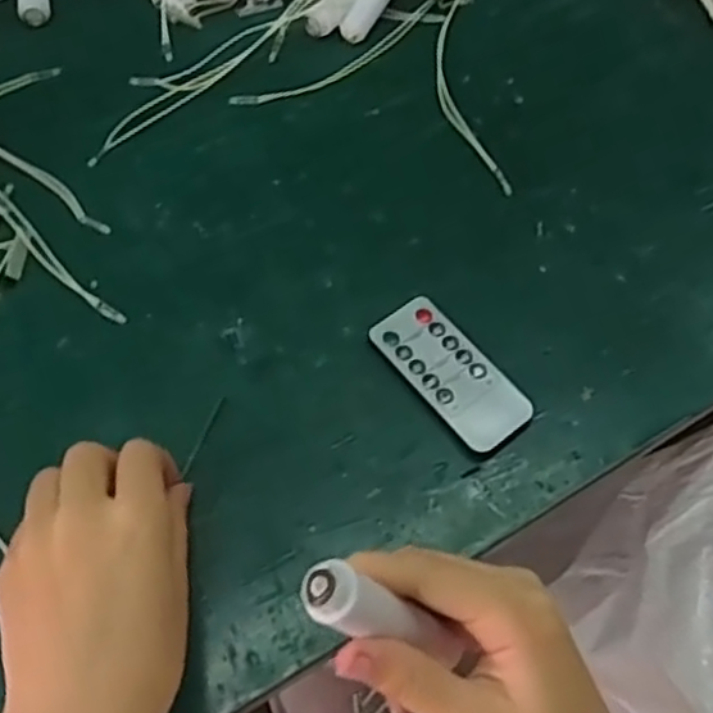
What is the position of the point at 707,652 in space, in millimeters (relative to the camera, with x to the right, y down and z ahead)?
(169, 141, 429)

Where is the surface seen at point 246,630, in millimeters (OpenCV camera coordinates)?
(-47, 114, 365)

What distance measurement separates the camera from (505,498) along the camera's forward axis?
394mm

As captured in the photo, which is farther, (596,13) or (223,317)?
(596,13)

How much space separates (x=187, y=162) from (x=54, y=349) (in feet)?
0.452

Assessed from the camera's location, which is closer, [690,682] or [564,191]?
[690,682]

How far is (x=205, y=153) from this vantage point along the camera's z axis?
490mm

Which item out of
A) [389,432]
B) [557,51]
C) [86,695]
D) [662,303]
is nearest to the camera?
[86,695]

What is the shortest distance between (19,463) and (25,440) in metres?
0.012

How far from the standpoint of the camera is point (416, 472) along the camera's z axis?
1.310 feet

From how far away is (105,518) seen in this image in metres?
0.314

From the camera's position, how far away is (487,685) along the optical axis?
0.300 meters

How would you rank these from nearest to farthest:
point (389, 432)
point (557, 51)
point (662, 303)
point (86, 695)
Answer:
point (86, 695), point (389, 432), point (662, 303), point (557, 51)

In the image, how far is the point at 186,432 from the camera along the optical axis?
40.5 cm

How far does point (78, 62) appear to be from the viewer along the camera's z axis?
526 millimetres

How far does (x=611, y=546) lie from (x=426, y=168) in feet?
0.919

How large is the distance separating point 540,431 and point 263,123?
0.245m

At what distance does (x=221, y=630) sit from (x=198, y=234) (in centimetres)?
21.0

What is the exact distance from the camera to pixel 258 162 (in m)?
0.487

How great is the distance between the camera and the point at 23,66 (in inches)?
20.61

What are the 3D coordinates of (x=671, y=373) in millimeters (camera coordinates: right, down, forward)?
(156, 7, 428)

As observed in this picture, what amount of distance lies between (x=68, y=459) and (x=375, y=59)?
1.056 feet
